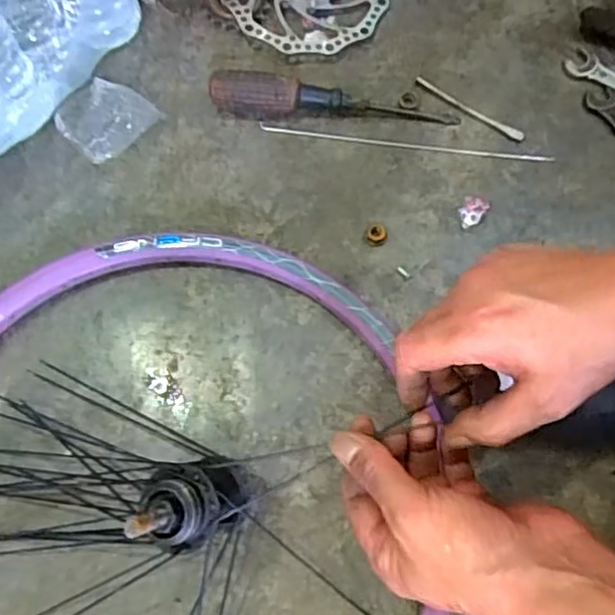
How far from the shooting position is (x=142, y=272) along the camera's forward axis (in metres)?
0.53

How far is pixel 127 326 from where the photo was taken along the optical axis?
1.694 ft

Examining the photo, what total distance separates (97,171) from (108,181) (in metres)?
0.01

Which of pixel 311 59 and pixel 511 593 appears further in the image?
pixel 311 59

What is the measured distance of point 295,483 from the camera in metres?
0.48

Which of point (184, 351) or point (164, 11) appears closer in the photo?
point (184, 351)

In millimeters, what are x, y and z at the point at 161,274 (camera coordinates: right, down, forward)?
(-120, -27, 526)

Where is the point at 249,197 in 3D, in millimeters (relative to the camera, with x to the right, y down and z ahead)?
(-49, -93, 546)

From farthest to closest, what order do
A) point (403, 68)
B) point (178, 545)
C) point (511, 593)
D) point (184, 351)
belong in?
point (403, 68) → point (184, 351) → point (178, 545) → point (511, 593)

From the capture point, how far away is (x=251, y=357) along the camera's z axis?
510 millimetres

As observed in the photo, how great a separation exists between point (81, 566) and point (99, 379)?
0.14 metres

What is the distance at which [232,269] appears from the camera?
1.718ft

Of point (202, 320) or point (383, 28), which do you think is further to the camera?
point (383, 28)

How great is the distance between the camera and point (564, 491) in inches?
18.65

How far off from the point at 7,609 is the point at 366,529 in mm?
284

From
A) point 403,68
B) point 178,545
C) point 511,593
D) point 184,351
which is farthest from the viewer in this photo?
point 403,68

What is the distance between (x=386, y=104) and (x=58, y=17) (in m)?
0.29

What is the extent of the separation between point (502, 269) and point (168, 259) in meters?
0.29

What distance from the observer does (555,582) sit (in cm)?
27.9

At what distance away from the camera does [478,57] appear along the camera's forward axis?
0.58 metres

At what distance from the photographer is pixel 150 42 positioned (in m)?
0.59

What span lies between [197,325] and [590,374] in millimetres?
309

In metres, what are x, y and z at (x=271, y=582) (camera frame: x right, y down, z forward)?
(-0.026, 0.197, 0.461)
